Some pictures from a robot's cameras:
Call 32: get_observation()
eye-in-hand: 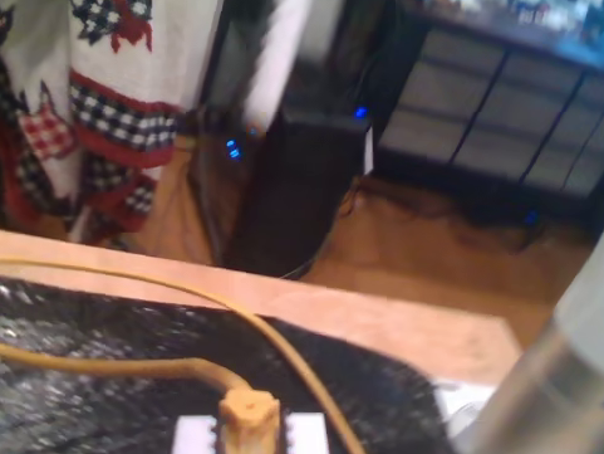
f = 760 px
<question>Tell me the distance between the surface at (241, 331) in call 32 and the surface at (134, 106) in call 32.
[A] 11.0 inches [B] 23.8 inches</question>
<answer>B</answer>
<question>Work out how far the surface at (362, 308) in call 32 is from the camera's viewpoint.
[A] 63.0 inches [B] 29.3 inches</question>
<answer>B</answer>
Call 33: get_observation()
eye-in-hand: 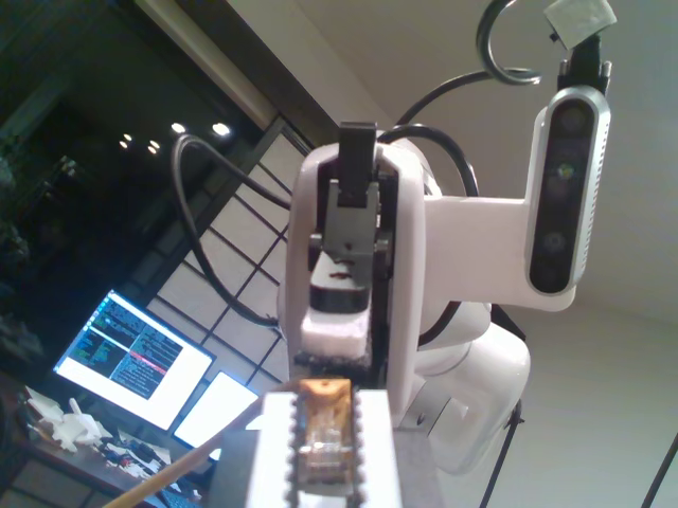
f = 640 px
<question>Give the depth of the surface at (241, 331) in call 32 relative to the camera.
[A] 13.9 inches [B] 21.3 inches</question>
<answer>B</answer>
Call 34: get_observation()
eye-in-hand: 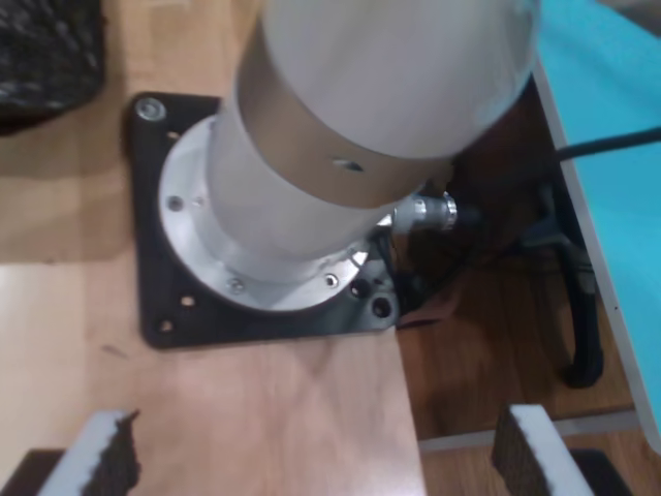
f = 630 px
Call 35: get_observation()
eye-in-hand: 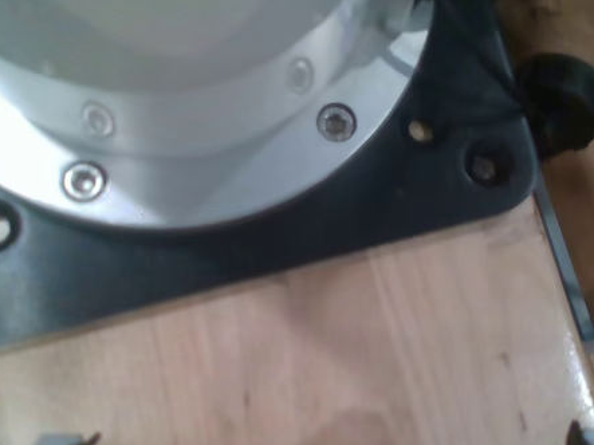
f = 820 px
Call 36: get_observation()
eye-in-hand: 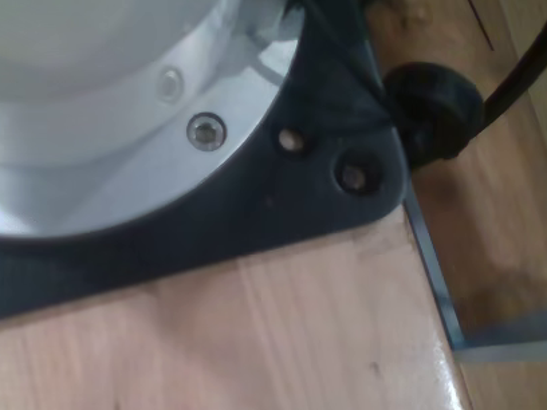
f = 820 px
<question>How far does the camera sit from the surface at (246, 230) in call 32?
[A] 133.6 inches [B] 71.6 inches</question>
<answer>B</answer>
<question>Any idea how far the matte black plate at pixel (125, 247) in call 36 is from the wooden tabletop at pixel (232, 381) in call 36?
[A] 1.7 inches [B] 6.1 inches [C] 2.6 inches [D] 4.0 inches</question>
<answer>A</answer>
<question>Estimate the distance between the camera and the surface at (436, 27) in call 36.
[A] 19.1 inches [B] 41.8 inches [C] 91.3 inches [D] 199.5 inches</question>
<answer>B</answer>
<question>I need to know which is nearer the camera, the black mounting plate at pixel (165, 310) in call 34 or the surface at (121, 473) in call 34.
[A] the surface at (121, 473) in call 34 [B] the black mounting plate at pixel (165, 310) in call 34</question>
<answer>A</answer>
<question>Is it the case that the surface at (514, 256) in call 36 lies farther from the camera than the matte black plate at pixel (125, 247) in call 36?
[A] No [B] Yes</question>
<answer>B</answer>
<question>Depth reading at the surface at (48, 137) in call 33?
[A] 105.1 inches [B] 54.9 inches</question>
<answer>A</answer>
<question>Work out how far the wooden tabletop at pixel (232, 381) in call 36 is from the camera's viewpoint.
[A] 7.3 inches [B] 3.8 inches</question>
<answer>A</answer>
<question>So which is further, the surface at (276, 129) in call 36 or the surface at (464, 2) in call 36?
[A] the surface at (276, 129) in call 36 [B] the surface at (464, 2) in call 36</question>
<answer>B</answer>
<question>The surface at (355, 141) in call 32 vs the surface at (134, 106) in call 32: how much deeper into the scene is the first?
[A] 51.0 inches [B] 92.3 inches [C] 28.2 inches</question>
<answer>C</answer>
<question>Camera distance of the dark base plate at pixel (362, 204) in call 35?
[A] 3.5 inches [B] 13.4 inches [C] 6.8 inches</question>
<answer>C</answer>
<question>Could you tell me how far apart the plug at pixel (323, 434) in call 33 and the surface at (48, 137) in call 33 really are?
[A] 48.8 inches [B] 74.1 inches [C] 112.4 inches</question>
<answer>C</answer>
